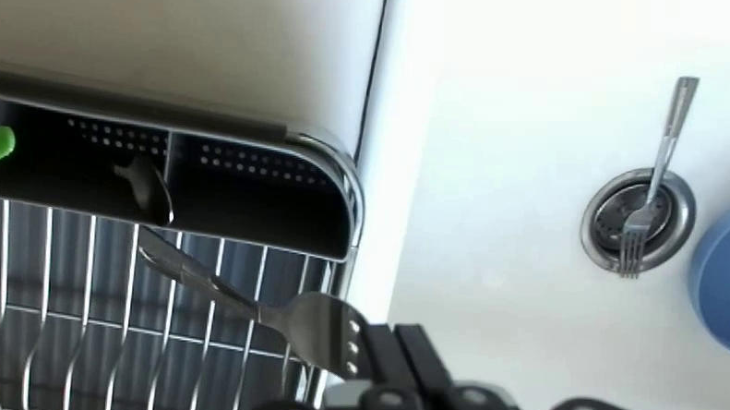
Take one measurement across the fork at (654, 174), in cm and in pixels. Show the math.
True size ≈ 20.6 cm
Endpoints: (622, 277), (685, 76)
Size in pixels = √((685 - 622)² + (277 - 76)²) = 211 px
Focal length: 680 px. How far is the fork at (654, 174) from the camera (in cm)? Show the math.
Distance = focal length × true size / size in pixels = 680 × 20.6 / 211 = 66.4 cm
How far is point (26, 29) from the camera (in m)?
0.471
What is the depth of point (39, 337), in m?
0.505
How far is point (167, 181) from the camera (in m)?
0.361
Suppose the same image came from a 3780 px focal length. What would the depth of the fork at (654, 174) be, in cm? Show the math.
Distance = focal length × true size / size in pixels = 3780 × 20.6 / 211 = 369.0 cm
